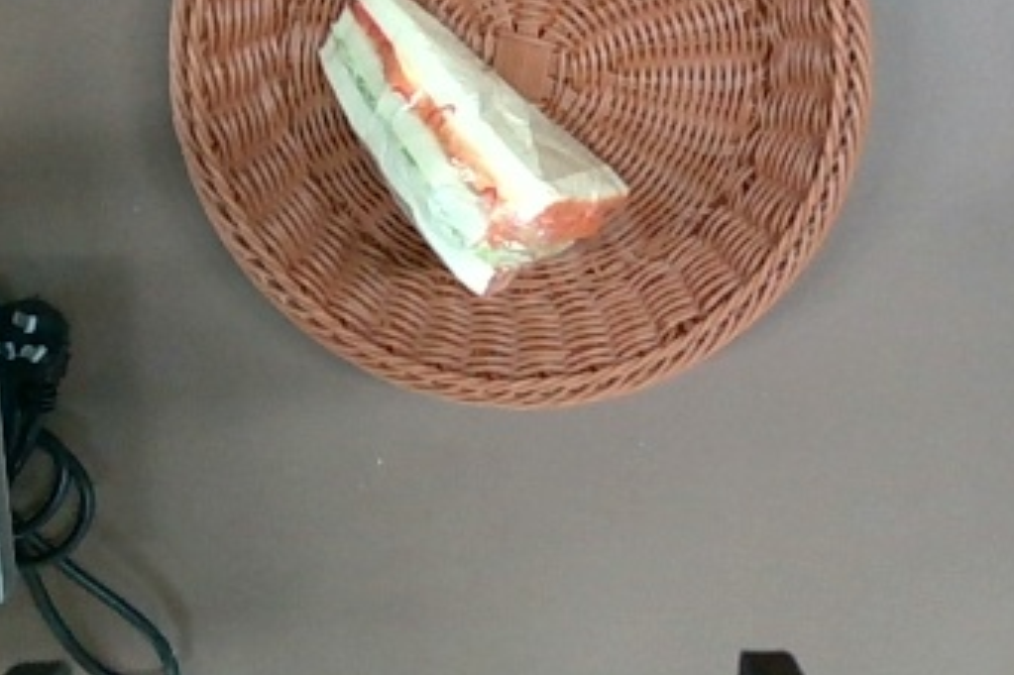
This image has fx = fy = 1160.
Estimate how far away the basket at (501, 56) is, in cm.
48.8
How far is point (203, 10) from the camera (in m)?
0.48
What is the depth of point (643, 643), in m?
0.62
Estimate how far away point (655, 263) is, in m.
0.55
